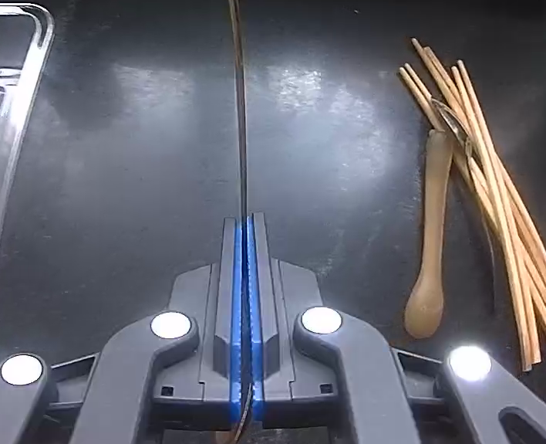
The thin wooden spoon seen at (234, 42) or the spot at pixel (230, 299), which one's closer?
the spot at pixel (230, 299)
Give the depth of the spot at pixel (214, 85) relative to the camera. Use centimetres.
~32.4 centimetres
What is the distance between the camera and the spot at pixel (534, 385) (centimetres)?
~27.9 centimetres
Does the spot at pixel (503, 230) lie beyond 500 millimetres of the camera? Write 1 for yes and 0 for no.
0
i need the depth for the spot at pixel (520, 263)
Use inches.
~11.7 inches
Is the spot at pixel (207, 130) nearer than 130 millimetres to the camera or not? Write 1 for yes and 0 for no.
0
